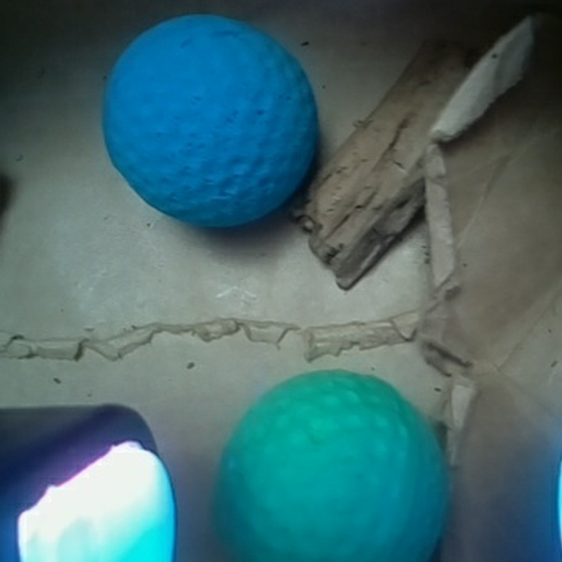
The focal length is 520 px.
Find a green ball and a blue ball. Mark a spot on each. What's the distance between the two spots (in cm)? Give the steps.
Green ball: at (330, 494), depth ≈ 7.5 cm
Blue ball: at (209, 103), depth ≈ 8.3 cm
Gap in the image plane ≈ 6.3 cm
Depth gap = 8.3 - 7.5 = 0.8 cm
Distance = √(gap in the image plane² + depth gap²) = √(6.3² + 0.8²) = 6.4 cm
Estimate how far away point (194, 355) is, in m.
0.114
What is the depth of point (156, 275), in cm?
11.7
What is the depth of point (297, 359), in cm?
11.4
